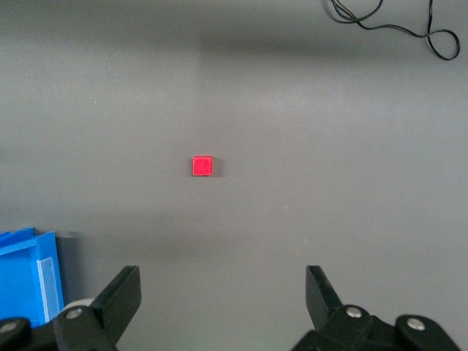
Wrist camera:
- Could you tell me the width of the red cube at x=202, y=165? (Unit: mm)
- 40 millimetres or so.
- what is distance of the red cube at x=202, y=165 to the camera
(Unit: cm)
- Maybe 57.2 centimetres.
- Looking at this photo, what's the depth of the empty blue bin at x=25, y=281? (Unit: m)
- About 0.630 metres from the camera.
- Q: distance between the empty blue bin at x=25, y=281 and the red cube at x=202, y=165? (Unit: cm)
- 48.4 centimetres
